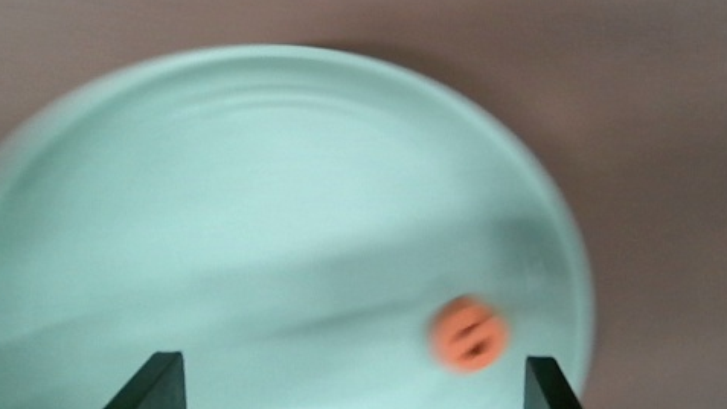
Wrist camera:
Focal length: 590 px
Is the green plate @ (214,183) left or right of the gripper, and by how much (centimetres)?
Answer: 5 cm left
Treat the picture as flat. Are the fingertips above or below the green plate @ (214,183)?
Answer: below
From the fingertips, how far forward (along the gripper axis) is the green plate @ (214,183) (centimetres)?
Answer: 3 cm
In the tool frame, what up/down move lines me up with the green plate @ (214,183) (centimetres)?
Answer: 5 cm up
